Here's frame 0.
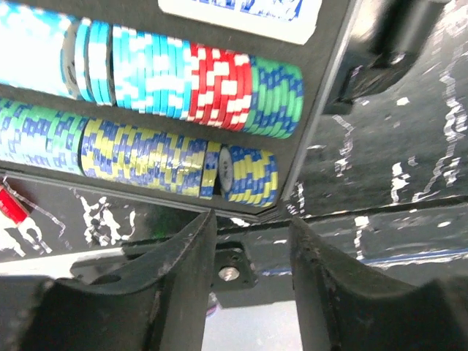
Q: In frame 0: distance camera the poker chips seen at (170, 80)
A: 14.7 centimeters.
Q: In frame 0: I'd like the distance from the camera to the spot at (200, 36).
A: 14.7 centimeters.
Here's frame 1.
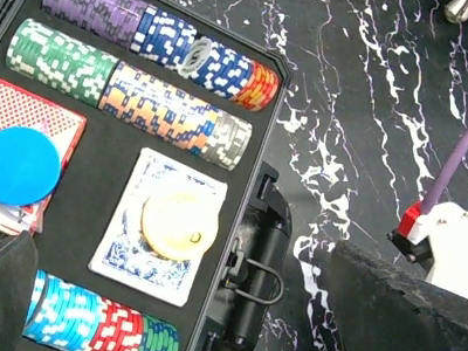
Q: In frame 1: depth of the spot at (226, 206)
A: 35.8 centimeters.
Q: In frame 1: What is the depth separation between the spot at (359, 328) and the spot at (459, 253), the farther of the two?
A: 18.5 centimeters.
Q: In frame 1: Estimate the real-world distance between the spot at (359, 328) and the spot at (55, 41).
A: 28.4 centimeters.
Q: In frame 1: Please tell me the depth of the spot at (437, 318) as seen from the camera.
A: 8.9 centimeters.
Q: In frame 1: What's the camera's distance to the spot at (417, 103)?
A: 51.1 centimeters.
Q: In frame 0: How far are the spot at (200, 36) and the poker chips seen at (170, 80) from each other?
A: 2.5 centimeters.
